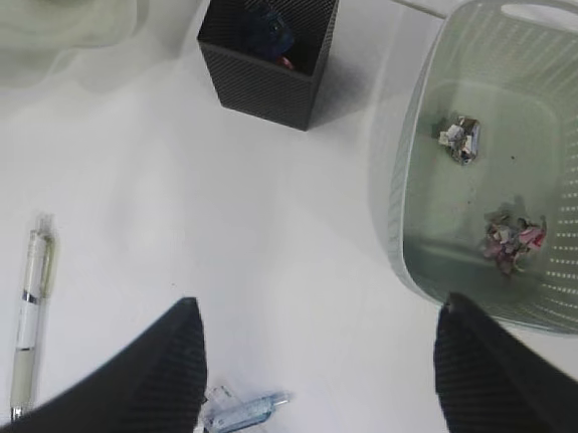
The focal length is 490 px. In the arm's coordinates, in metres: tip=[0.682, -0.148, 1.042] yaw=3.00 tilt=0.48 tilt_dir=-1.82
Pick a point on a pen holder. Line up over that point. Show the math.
Pen holder: at (257, 86)
Spot straight below the gripper: (293, 256)
Offset right in the image ≈ -0.025 m
Offset up in the image ≈ 0.116 m
Image right, in the arm's axes = (cos(yaw), sin(yaw)) = (cos(3.00), sin(3.00)) = (-0.990, 0.141)
Image up, in the arm's axes = (-sin(yaw), cos(yaw)) = (-0.141, -0.990)
Move = offset right × image right + offset up × image up = -0.025 × (-0.990, 0.141) + 0.116 × (-0.141, -0.990) = (0.008, -0.118) m
New position = tip + move = (0.682, -0.148) + (0.008, -0.118) = (0.690, -0.266) m
Length of the move = √(0.008² + (-0.118)²) = 0.118 m
Lined up before moving (within 0.02 m)? 0.118 ≥ 0.02, so no
